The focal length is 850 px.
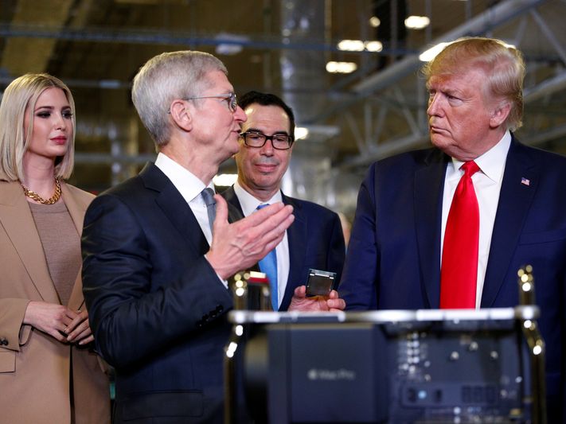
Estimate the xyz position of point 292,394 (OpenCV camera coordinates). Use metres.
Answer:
(0.02, 0.33, 1.56)

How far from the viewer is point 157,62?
8.11ft

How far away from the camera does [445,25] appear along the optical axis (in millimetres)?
10821

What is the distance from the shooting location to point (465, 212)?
2.55 m

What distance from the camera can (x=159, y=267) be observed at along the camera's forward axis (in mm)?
2276

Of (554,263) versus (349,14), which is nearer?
(554,263)

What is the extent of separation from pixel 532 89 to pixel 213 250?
26.4ft

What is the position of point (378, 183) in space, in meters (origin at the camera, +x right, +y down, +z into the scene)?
(0.31, -0.09, 2.76)

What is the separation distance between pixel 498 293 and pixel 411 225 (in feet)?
1.14

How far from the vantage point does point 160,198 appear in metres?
2.33

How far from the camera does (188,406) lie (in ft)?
7.25

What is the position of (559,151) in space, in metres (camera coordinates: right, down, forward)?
(4.60, -1.01, 14.24)

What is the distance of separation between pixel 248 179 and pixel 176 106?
1.15 meters

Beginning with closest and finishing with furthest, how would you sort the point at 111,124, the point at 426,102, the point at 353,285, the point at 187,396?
the point at 187,396 < the point at 353,285 < the point at 426,102 < the point at 111,124

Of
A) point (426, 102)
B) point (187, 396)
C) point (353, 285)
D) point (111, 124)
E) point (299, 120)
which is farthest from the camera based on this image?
point (111, 124)

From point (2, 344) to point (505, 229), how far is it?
169 cm

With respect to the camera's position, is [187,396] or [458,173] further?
[458,173]

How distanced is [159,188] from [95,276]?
32 cm

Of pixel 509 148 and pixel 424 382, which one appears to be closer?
pixel 424 382

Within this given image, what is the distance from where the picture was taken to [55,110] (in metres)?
3.24

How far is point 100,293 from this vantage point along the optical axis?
216 cm

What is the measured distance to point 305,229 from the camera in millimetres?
3450

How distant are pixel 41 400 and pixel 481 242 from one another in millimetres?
1544
